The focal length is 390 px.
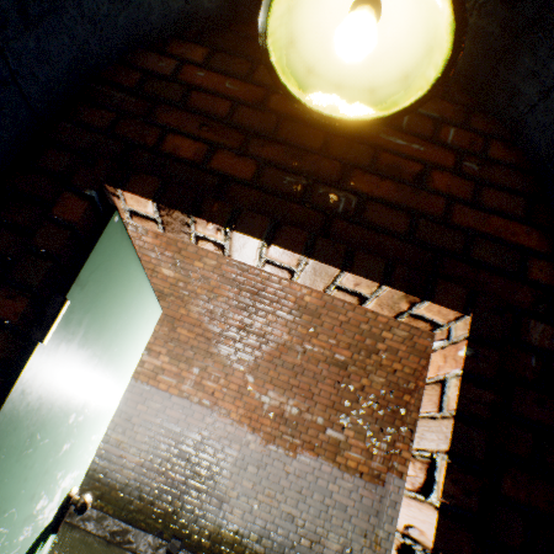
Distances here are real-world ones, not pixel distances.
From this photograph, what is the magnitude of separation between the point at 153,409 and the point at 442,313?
504 centimetres

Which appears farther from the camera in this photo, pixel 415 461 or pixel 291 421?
pixel 291 421

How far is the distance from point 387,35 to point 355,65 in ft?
0.35

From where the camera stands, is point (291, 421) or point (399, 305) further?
point (291, 421)

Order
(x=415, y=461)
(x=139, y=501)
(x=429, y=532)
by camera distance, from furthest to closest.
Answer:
(x=139, y=501) → (x=415, y=461) → (x=429, y=532)

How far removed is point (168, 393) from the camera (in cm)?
543

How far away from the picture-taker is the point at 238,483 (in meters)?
5.17

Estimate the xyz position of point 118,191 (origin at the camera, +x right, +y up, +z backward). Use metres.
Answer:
(-0.47, 0.25, -1.11)

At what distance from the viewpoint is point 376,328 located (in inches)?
222

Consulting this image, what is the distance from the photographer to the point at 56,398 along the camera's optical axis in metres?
1.21

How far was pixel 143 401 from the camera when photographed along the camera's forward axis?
5338 millimetres

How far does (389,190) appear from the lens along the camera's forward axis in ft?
4.17

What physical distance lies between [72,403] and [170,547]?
4.19 metres

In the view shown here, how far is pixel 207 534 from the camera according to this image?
16.1 feet

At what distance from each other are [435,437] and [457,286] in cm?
40

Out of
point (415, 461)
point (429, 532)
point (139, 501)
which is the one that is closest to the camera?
point (429, 532)

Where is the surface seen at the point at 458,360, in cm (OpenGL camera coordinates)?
(46, -22, -108)

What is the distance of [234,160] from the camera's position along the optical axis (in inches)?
48.5

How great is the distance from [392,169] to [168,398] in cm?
498

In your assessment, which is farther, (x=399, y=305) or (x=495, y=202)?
(x=495, y=202)

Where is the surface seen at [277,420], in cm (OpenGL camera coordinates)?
(-2, -202, -552)

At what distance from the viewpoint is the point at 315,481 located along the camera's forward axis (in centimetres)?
533

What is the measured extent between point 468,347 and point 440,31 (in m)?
0.77
